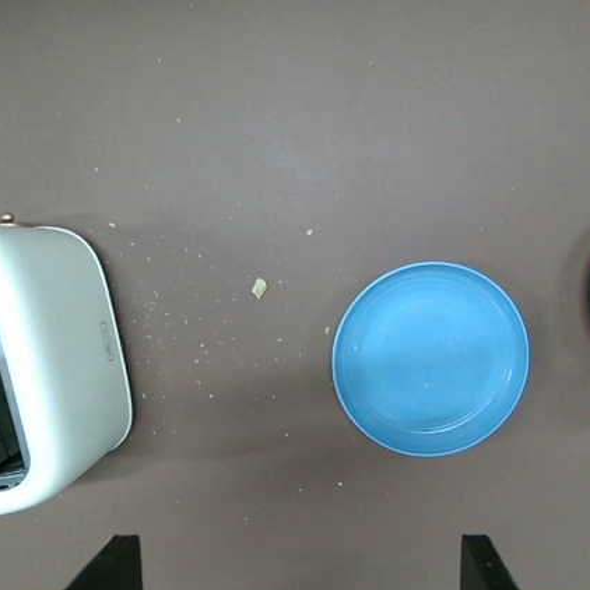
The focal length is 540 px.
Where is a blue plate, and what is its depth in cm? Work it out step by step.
Position in the image: (431, 348)
Endpoints: (333, 358), (527, 358)
Apparent size = 527 − 333 = 194 px
True size ≈ 19.8 cm
Distance = focal length × true size ÷ apparent size = 540 × 19.8 ÷ 194 = 55.1 cm
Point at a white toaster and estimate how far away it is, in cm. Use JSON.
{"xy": [11, 301], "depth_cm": 39.1}
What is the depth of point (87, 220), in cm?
53.6
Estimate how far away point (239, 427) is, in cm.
57.4
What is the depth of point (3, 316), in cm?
38.9
